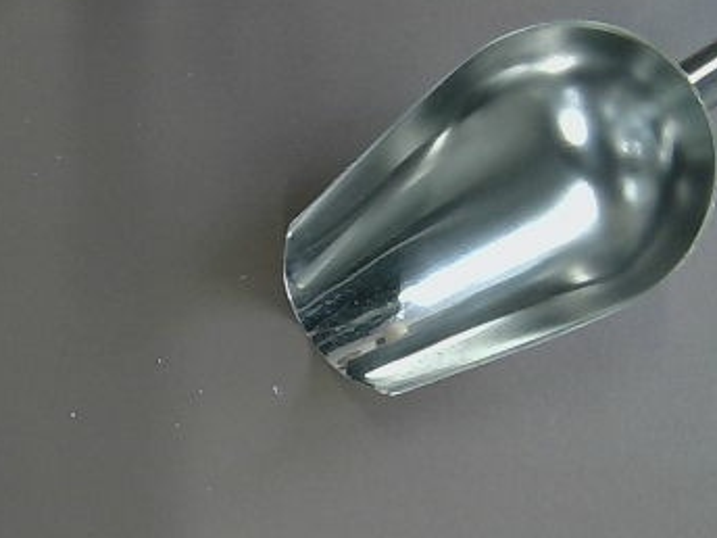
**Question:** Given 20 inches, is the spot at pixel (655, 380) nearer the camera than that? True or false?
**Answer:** true

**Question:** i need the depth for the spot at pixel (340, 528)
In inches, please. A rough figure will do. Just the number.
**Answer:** 14

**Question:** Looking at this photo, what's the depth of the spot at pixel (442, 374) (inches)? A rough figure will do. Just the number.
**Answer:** 13

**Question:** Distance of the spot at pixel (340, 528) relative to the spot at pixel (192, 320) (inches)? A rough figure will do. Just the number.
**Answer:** 4

